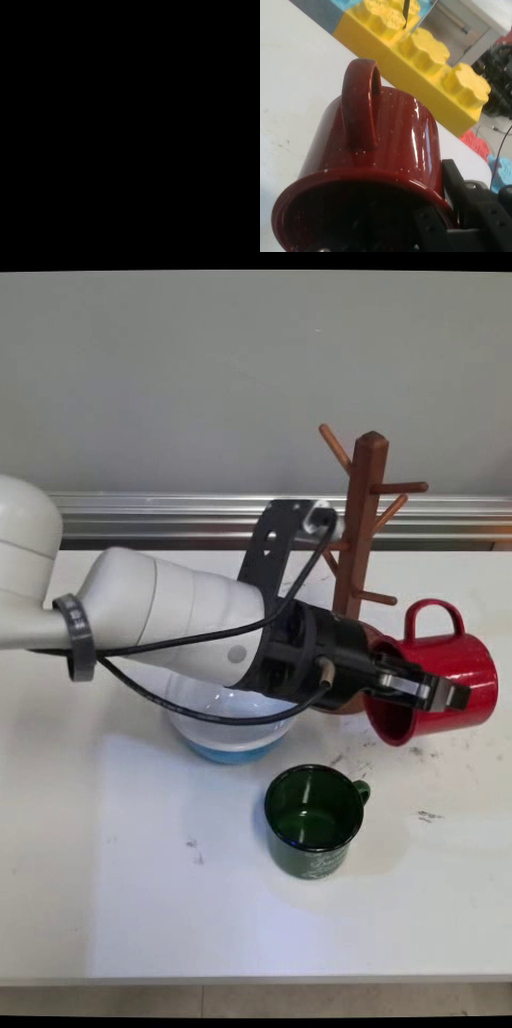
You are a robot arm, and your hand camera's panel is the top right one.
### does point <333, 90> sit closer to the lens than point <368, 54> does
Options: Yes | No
Yes

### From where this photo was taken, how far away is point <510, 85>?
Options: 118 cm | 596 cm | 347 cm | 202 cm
202 cm

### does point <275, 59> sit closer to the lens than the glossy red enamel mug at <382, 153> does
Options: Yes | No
No

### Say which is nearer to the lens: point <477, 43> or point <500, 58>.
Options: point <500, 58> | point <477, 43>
point <477, 43>

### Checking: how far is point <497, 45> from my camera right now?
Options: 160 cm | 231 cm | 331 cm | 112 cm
231 cm

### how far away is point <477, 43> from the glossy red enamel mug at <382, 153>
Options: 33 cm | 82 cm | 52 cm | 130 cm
130 cm

